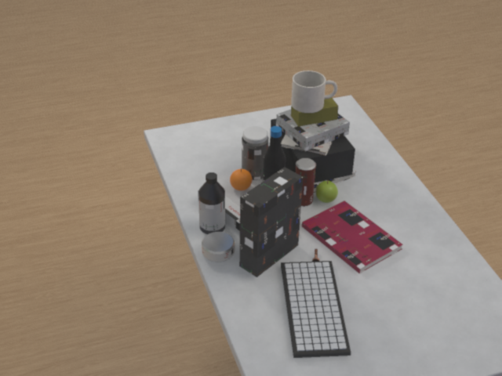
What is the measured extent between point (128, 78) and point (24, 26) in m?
0.859

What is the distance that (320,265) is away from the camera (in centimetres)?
204.2

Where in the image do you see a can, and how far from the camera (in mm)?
[218, 247], 2064 mm

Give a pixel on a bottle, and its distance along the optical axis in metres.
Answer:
(212, 205), 2.089 metres

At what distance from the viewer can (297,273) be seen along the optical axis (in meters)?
2.018

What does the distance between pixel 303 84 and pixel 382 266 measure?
569 mm

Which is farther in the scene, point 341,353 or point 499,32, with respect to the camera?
point 499,32

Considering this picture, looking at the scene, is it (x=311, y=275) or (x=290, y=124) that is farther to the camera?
(x=290, y=124)

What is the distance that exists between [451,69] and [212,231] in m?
2.543

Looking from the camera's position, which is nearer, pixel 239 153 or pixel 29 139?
pixel 239 153

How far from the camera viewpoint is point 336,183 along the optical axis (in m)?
2.335

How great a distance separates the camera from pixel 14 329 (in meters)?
2.820

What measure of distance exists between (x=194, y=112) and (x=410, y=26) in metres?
1.511

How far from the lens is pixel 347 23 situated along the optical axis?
468.3 cm

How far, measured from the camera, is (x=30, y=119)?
12.629 ft

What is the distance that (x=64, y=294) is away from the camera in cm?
295.7

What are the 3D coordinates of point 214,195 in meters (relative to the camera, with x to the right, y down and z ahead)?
(-0.093, 0.019, 2.078)

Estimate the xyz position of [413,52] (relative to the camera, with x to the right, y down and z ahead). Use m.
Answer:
(0.885, -0.736, 4.417)

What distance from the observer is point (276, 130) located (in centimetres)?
213.4
